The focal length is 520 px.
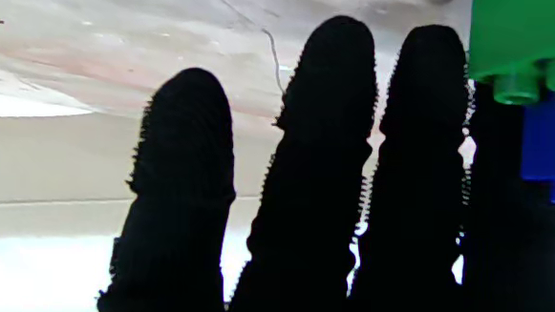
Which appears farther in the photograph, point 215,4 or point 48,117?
point 48,117

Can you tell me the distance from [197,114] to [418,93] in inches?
1.76

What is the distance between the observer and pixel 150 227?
107mm

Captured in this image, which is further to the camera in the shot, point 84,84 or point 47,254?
point 47,254

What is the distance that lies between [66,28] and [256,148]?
0.243 metres

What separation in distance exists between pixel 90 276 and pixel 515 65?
14.84 inches

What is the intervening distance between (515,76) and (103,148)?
14.59 inches

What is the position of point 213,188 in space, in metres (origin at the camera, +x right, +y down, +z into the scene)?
(-0.012, 0.006, 0.109)

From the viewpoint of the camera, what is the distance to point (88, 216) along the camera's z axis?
1.350 feet

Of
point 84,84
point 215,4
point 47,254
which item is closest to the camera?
point 215,4

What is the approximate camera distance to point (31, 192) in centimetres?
40.9

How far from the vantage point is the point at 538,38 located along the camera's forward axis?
83 mm

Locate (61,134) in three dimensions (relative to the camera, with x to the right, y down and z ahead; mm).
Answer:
(-152, -18, 419)

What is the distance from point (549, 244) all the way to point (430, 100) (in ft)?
0.128

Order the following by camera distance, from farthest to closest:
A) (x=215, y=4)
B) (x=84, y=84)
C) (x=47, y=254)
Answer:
1. (x=47, y=254)
2. (x=84, y=84)
3. (x=215, y=4)

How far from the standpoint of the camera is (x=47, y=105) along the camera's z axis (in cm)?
41.0

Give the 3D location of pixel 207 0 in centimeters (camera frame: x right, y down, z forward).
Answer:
(-1.8, -4.2, 14.3)

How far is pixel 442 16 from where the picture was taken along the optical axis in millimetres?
116

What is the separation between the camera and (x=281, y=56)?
0.604 ft

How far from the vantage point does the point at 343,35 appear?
4.07 inches

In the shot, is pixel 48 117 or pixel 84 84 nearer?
pixel 84 84

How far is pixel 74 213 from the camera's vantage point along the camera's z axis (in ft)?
1.348

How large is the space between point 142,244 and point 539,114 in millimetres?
80
